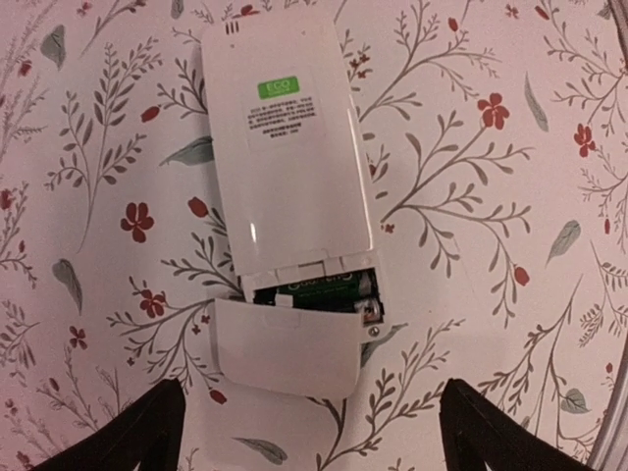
Measured from the fingertips in the gripper frame, the green ECO sticker lies 1 cm to the left, 9 cm up and 6 cm forward.
